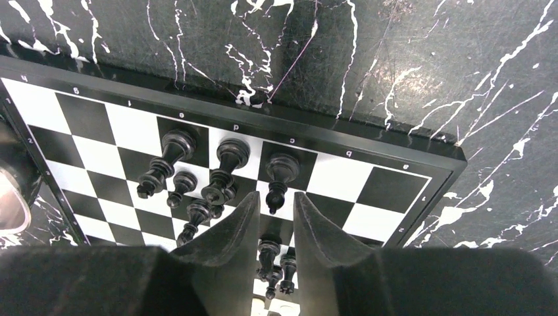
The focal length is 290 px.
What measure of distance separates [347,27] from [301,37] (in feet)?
0.07

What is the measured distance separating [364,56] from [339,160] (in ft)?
0.18

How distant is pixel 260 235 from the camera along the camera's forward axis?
0.715 feet

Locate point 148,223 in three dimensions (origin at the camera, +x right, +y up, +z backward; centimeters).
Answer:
(-10.9, -5.2, -23.6)

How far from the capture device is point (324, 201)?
0.598 ft

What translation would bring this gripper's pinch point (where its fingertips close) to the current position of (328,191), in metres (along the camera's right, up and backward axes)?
(0.032, 0.001, -0.026)

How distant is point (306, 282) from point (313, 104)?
0.10m

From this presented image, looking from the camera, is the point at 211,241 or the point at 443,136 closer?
the point at 211,241

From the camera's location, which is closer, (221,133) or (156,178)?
(156,178)

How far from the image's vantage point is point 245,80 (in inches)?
6.19

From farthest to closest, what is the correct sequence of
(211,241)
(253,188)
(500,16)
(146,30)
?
1. (253,188)
2. (146,30)
3. (500,16)
4. (211,241)

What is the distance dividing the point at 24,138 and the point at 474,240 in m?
0.33

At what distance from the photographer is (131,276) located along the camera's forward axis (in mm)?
31

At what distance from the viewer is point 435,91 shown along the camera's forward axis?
0.467 feet

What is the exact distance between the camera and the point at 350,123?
0.16 metres

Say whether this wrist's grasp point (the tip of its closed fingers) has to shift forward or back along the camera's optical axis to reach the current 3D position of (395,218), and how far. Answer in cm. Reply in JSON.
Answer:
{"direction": "forward", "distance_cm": 3.2}

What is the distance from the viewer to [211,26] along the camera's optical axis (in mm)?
142

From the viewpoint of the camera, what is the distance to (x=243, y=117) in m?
0.15

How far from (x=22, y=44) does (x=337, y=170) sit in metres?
0.20

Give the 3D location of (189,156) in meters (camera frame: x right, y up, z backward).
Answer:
(-0.054, 0.003, -0.169)

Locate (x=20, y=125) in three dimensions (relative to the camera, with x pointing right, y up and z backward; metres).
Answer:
(-0.174, 0.024, -0.189)

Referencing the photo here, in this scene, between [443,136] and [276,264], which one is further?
[276,264]

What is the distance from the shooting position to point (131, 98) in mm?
158

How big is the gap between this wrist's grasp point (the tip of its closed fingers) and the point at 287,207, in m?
0.04

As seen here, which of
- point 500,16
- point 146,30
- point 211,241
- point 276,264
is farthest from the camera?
point 276,264

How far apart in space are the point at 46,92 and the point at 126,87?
0.05 metres

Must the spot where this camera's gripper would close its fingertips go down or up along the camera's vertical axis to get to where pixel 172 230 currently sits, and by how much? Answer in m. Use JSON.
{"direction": "down", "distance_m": 0.038}
